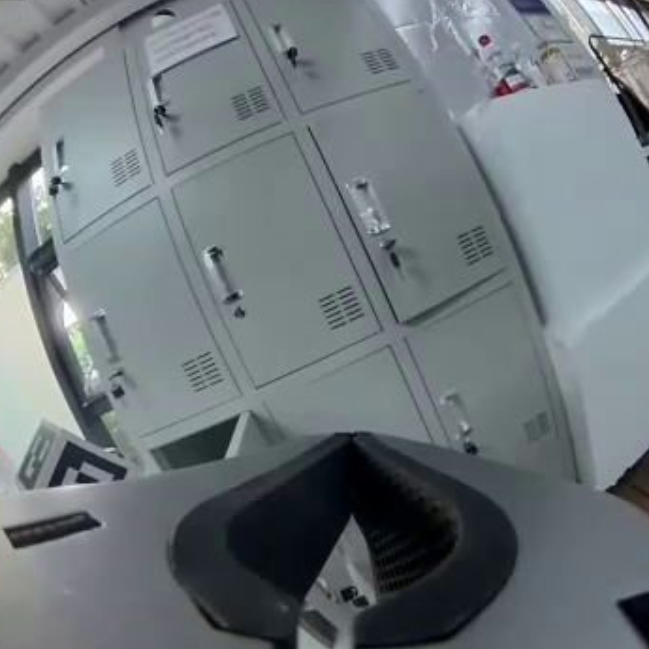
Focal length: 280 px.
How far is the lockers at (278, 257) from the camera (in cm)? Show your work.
Actual span ≈ 22.1 cm
Endpoints: (229, 281), (338, 230)
Span in the image = √((338 − 229)² + (281 − 230)²) = 120 px
Distance = focal length × actual span ÷ span in the image = 280 × 22.1 ÷ 120 = 51.6 cm
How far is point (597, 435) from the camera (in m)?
0.510
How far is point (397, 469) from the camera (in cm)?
7.6
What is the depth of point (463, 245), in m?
0.538
